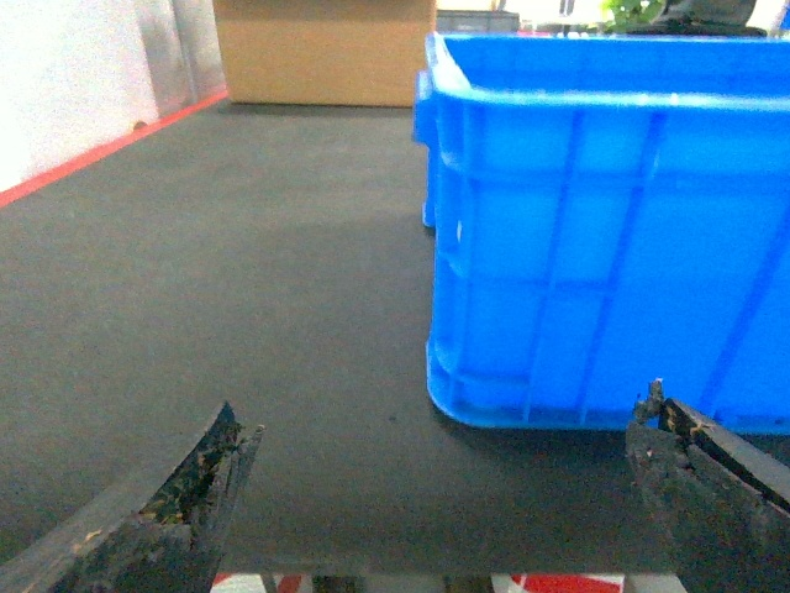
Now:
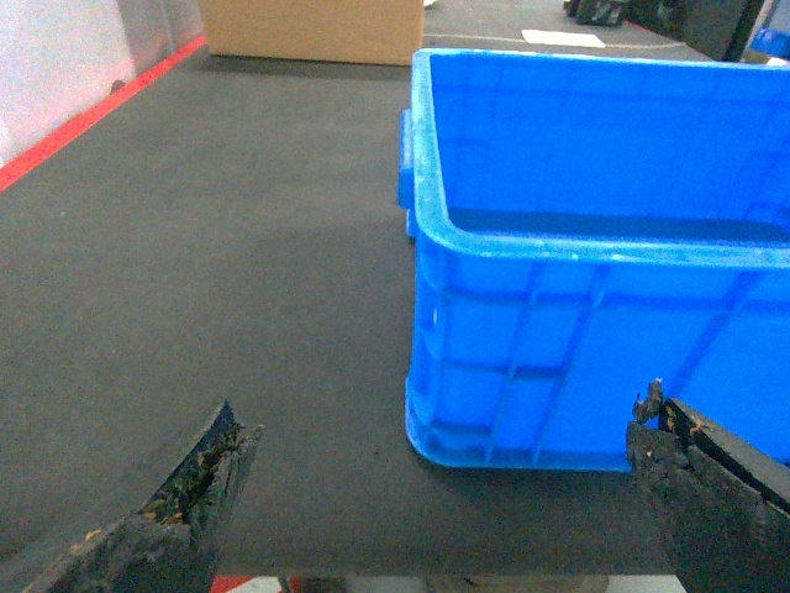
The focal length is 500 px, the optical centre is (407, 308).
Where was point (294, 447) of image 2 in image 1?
[298, 413]
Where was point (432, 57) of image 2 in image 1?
[446, 40]
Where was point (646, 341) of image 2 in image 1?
[711, 238]
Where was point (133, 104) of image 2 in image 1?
[153, 137]
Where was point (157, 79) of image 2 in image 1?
[178, 120]
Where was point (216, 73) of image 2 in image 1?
[235, 114]
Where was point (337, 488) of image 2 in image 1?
[348, 454]
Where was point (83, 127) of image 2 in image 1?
[102, 154]
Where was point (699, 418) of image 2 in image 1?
on the gripper
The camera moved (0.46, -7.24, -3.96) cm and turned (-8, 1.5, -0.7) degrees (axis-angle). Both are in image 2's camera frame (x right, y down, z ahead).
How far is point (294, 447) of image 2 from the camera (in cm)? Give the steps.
Match in image 1: (298, 413)
Lens distortion: small
Corrected for the turn = (298, 413) rotated by (8, -1.5, 0.7) degrees = (286, 341)
Disparity in y = 341 - 447 = -106 px
Pixels from centre = 341 - 308 = 33 px
Depth = (focal length * move down - pixels from centre * move ahead) / disparity = (500 * (-7.24) - 33 * (-3.96)) / (-106) = (-3620 - (-130.68)) / (-106) = -3489.32 / (-106) = 32.9 cm
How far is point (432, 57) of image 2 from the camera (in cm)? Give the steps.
Match in image 1: (446, 40)
Lens distortion: small
Corrected for the turn = (446, 40) rotated by (8, -1.5, 0.7) degrees = (440, -57)
Disparity in y = -57 - 57 = -114 px
Pixels from centre = -57 - 308 = -365 px
Depth = (focal length * move down - pixels from centre * move ahead) / disparity = (500 * (-7.24) - (-365) * (-3.96)) / (-114) = (-3620 - 1445.4) / (-114) = -5065.4 / (-114) = 44.4 cm
